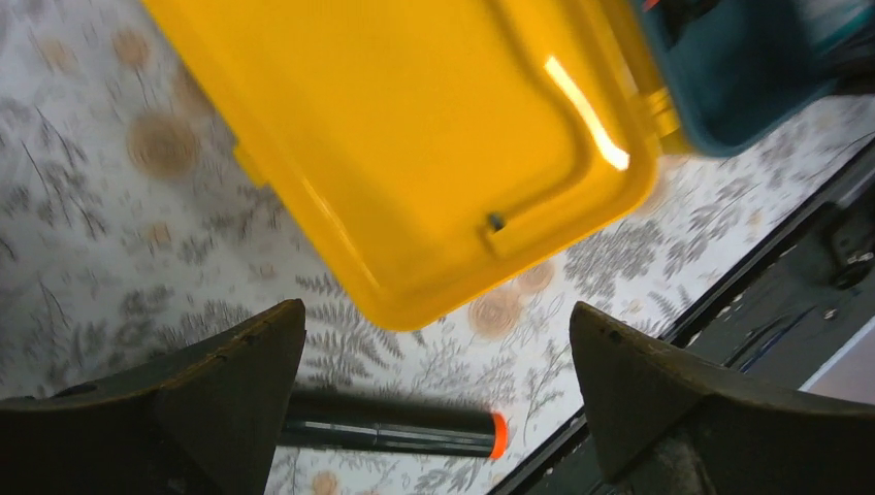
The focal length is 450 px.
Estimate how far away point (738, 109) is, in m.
0.221
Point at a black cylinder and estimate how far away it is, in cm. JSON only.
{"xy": [392, 432], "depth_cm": 28.7}
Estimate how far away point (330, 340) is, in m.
0.301
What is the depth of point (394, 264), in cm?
22.5
